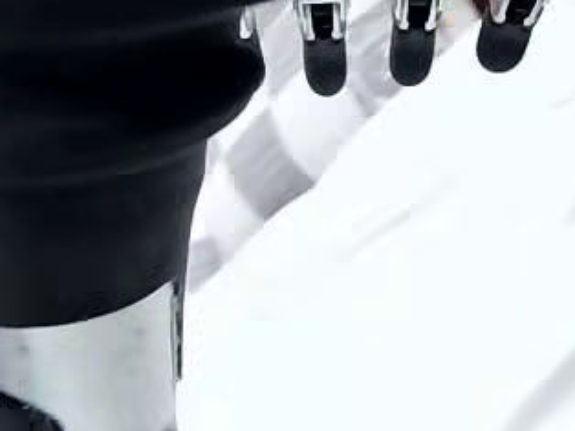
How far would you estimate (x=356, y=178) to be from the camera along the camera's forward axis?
571 mm

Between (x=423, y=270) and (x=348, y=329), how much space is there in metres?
0.072

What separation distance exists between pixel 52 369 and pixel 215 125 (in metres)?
0.036

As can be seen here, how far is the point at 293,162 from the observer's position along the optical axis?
709 mm

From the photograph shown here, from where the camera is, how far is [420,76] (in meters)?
0.187

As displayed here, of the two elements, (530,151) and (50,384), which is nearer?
(50,384)

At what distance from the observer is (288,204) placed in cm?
72.2

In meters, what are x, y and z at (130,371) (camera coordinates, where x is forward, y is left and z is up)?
(0.076, 0.021, -0.021)

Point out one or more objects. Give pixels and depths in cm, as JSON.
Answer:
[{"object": "sheet", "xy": [499, 356], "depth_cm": 24.1}]

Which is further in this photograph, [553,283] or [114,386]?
[553,283]

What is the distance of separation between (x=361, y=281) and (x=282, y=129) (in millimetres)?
344

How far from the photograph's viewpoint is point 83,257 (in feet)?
0.207

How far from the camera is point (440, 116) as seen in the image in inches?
17.90

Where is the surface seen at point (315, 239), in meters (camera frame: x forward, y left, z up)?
(0.579, -0.031, -0.025)

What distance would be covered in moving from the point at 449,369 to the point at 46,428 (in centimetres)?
21.5

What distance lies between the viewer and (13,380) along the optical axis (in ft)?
0.234

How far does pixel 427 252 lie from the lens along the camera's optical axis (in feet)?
1.184

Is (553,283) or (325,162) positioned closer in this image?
(553,283)
